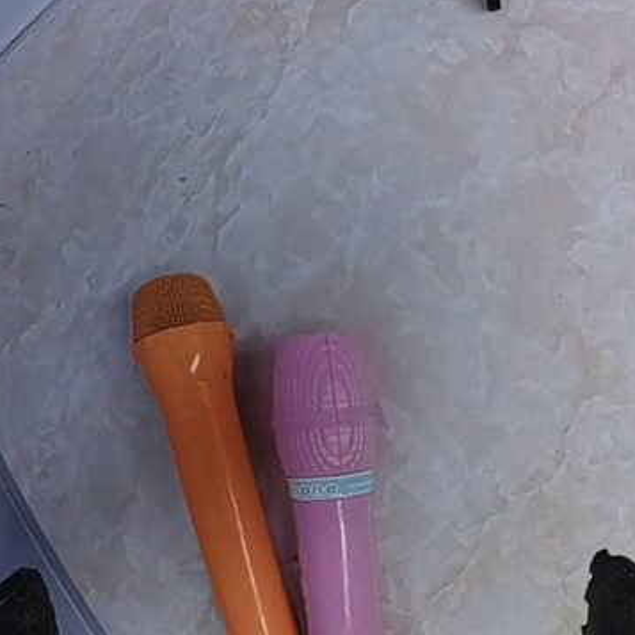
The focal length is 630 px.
Prompt: How far ahead of your fingertips is the pink microphone, counting only the way the gripper faces?
Response: 5.5 inches.

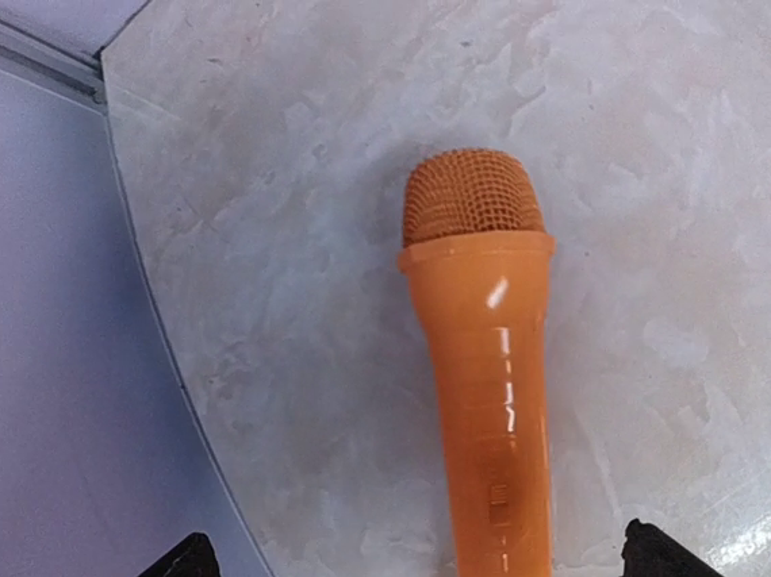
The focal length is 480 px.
Prompt: How far ahead of your fingertips is the orange microphone, counting only the way the gripper faces?
Response: 2.4 inches.

